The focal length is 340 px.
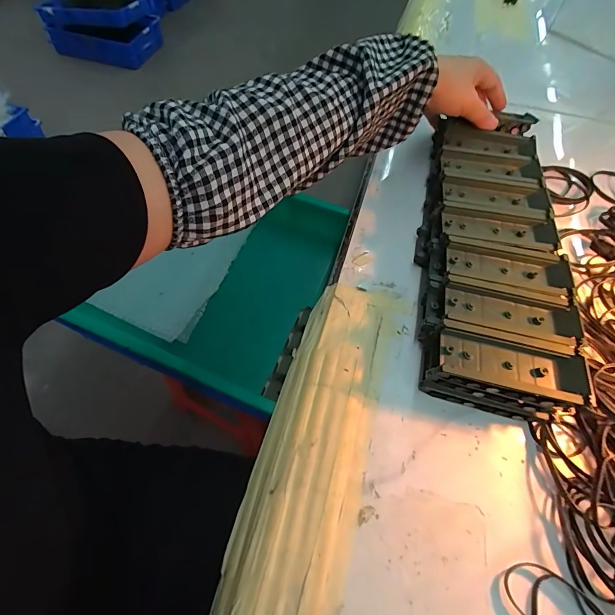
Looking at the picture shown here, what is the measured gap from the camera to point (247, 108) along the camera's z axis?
24.7cm

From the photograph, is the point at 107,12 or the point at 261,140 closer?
the point at 261,140

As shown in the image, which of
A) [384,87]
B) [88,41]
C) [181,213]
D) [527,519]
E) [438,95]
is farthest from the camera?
[88,41]

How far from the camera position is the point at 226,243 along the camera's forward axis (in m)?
0.608

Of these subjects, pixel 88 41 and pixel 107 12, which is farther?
pixel 88 41

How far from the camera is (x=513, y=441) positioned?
0.911ft

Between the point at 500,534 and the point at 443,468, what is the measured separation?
5.0 centimetres

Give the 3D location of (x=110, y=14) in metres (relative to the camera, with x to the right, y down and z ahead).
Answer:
(-0.942, -1.404, 1.521)

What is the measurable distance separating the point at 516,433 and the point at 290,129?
296 millimetres

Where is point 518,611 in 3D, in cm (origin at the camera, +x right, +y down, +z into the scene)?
(12.9, 18.6, 22.5)

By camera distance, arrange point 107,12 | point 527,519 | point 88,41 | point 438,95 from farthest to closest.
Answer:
point 88,41 > point 107,12 > point 438,95 > point 527,519

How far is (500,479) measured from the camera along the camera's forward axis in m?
0.264

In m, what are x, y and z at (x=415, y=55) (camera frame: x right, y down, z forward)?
(0.096, -0.228, 0.306)

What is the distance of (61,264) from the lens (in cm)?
20.6

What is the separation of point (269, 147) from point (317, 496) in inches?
10.19

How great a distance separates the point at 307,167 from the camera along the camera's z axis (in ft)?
0.924

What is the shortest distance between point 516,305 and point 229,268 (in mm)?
447

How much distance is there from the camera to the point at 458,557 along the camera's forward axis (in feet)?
0.781

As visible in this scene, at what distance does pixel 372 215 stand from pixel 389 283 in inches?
3.72

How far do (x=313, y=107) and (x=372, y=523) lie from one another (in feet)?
1.043

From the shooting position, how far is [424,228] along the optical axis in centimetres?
35.9

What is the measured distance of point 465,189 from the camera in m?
0.353

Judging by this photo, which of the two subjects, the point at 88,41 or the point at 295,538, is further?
the point at 88,41
